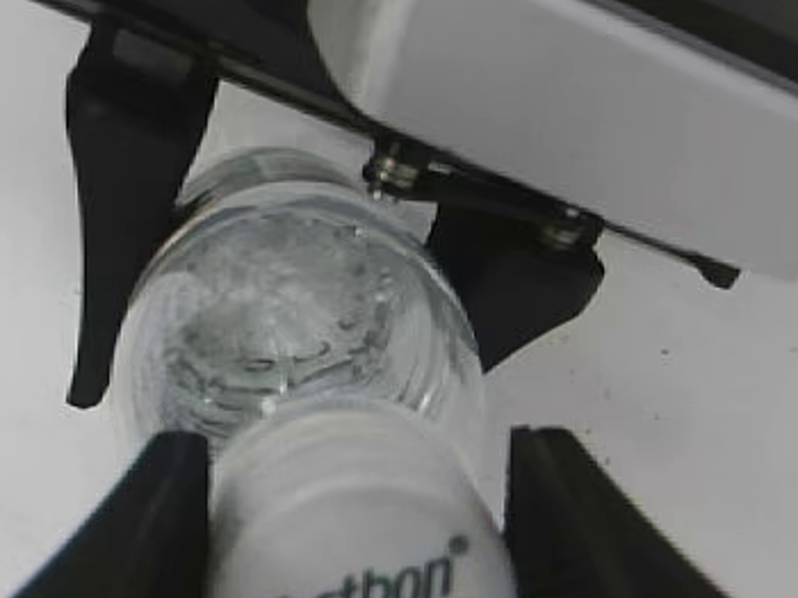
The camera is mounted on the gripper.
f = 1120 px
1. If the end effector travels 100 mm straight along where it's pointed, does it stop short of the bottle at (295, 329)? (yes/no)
No.
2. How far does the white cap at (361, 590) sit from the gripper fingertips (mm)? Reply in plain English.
Roughly 10 mm.
